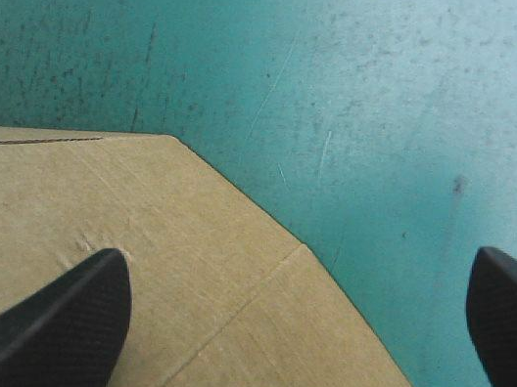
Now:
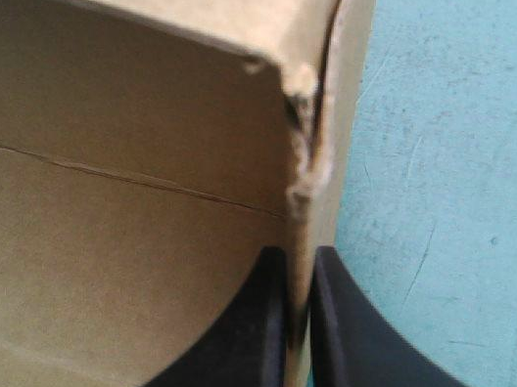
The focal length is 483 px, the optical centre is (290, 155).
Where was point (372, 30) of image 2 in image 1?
[276, 16]
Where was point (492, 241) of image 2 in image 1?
[403, 236]
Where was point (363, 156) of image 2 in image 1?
[276, 158]
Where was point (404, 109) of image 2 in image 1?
[313, 103]
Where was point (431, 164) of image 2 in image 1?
[342, 160]
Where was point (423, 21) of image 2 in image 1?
out of view
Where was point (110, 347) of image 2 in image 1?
hidden
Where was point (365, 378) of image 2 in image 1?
on the gripper
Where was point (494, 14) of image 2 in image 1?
out of view
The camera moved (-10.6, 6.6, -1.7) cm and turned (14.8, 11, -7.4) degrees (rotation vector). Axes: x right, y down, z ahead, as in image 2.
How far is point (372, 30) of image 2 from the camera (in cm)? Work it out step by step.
Match in image 1: (276, 16)
Lens distortion: small
Without the rotation = (276, 16) rotated by (-14.8, -11, 7.4) degrees = (194, 136)
Parallax in x = 194 − 372 = -178 px
Pixels from centre = 194 − 290 = -96 px
Depth = (focal length × move right − pixels from centre × move ahead) / parallax = (483 × (-10.6) − (-96) × (-1.7)) / (-178) = (-5119.8 − 163.2) / (-178) = -5283 / (-178) = 29.7 cm
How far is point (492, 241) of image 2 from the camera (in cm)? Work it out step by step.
Match in image 1: (403, 236)
Lens distortion: small
Without the rotation = (403, 236) rotated by (-14.8, -11, 7.4) degrees = (293, 379)
Parallax in x = 293 − 492 = -199 px
Pixels from centre = 293 − 290 = 3 px
Depth = (focal length × move right − pixels from centre × move ahead) / parallax = (483 × (-10.6) − 3 × (-1.7)) / (-199) = (-5119.8 − (-5.1)) / (-199) = -5114.7 / (-199) = 25.7 cm
